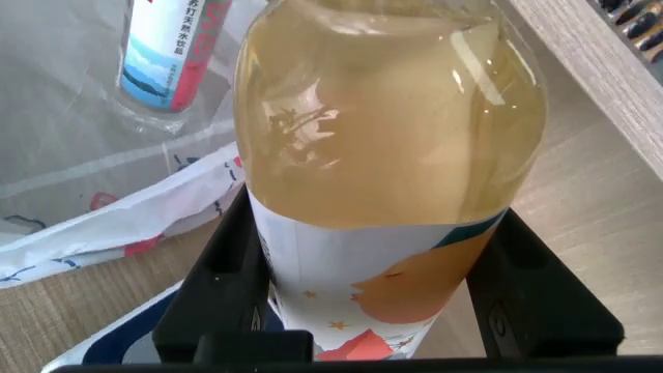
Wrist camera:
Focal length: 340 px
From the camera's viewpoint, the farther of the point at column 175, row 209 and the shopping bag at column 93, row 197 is the shopping bag at column 93, row 197.
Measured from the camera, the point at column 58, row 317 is 8 inches away.
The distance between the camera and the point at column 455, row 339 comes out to 14 inches.
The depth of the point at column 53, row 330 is 8 inches.
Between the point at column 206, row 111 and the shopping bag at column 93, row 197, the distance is 5 inches.
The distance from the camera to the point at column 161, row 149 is 12 inches.
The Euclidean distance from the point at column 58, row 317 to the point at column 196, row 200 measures 4 inches.
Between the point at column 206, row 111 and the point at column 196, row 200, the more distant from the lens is the point at column 206, row 111.
